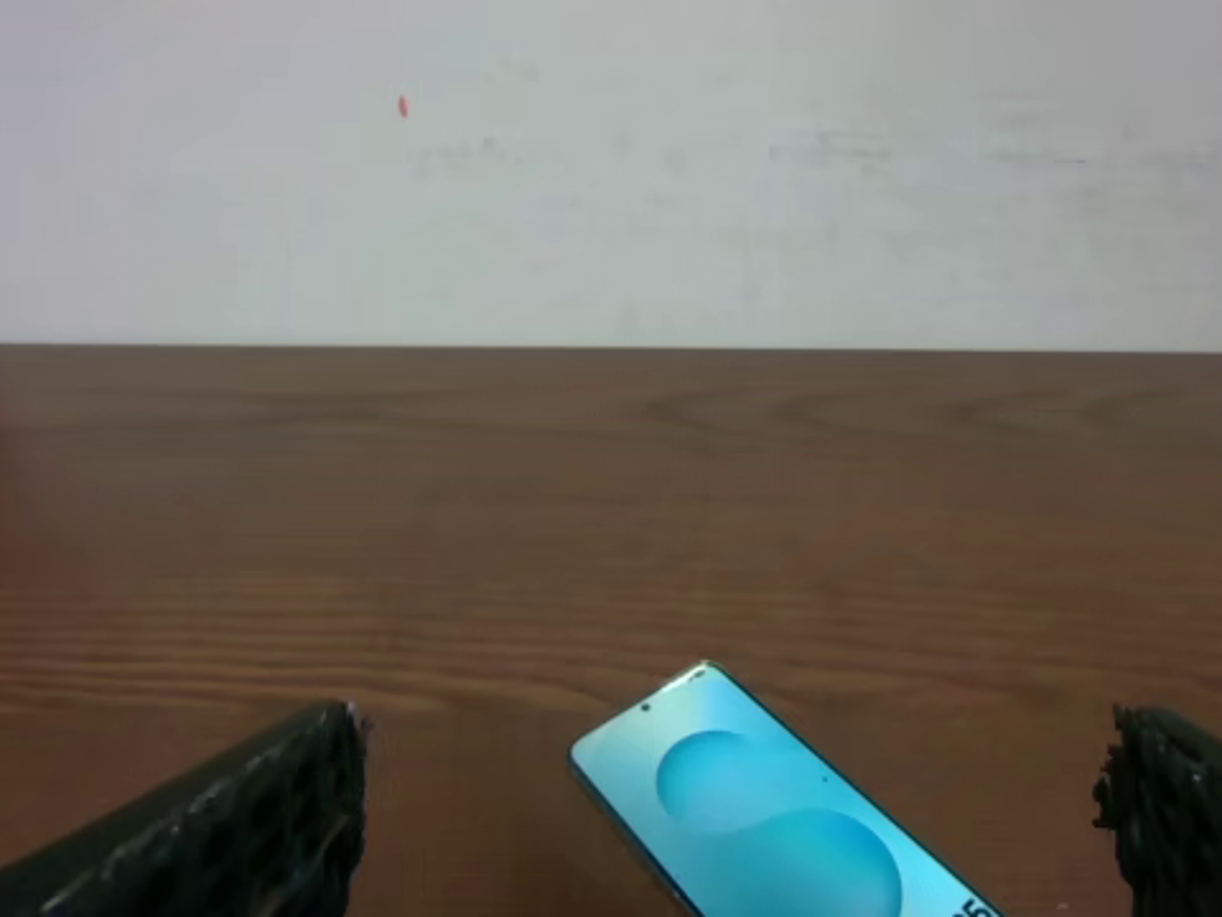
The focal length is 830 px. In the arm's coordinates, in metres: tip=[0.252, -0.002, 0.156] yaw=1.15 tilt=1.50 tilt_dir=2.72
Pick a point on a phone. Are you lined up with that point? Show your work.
Phone: pixel (770, 844)
Where the gripper would land if lowered vertically: below the image
Error right in the image ≈ 0.015 m
Error up in the image ≈ 0.098 m
Image right, in the arm's axes = (cos(yaw), sin(yaw)) = (cos(1.15), sin(1.15)) = (0.408, 0.913)
Image up, in the arm's axes = (-sin(yaw), cos(yaw)) = (-0.913, 0.408)
Move = error right * image right + error up * image up = 0.015 * (0.408, 0.913) + 0.098 * (-0.913, 0.408) = (-0.083, 0.054) m
Target = tip + move = (0.252, -0.002) + (-0.083, 0.054) = (0.169, 0.052) m
Distance to move = sqrt((-0.083)^2 + 0.054^2) = 0.099 m
Lined up (within 0.02 m)? 0.099 >= 0.02, so no
